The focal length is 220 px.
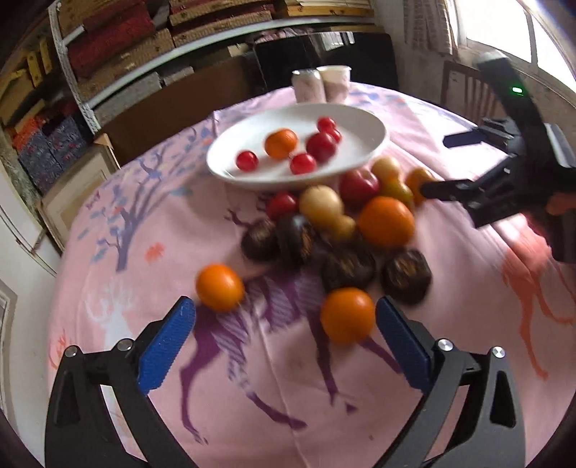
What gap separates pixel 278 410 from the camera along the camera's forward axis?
0.379ft

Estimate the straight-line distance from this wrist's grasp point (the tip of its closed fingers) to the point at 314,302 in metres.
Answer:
0.044

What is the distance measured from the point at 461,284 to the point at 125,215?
1.527ft

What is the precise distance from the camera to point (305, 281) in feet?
0.583

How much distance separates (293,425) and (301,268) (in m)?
0.126

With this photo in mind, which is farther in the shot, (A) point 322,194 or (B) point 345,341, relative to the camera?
(A) point 322,194

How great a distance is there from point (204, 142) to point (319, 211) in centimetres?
35.5

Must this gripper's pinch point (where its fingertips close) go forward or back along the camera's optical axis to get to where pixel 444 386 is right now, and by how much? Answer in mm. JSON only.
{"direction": "back", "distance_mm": 89}

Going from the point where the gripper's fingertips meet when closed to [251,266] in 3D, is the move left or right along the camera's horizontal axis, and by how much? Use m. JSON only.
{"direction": "left", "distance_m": 0.030}

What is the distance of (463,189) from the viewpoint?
0.127 m

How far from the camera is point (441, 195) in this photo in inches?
5.93

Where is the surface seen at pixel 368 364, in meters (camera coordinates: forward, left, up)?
(0.124, -0.056, -0.086)

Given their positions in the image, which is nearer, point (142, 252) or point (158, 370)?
point (158, 370)

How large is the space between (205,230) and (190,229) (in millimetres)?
23

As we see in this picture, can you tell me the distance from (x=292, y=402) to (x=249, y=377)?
3.6cm

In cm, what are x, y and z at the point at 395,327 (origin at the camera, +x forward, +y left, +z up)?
(8.5, -4.9, -4.0)

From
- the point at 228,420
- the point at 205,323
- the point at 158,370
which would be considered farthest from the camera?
the point at 205,323

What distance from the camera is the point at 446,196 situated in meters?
0.146

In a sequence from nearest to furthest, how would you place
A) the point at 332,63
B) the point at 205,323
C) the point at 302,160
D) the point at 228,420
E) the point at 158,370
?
the point at 158,370 < the point at 228,420 < the point at 205,323 < the point at 302,160 < the point at 332,63

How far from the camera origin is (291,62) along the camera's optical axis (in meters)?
0.883

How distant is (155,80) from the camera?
2.544 ft

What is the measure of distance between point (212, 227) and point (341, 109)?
29.1 cm

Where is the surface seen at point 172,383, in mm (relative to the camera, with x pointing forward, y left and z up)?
(136, 92, -121)

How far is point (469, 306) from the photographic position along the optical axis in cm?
12.2

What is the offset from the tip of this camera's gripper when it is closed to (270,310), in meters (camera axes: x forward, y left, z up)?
(0.037, 0.011, -0.023)

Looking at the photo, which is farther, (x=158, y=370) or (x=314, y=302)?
(x=314, y=302)

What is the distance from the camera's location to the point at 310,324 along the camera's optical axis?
0.505ft
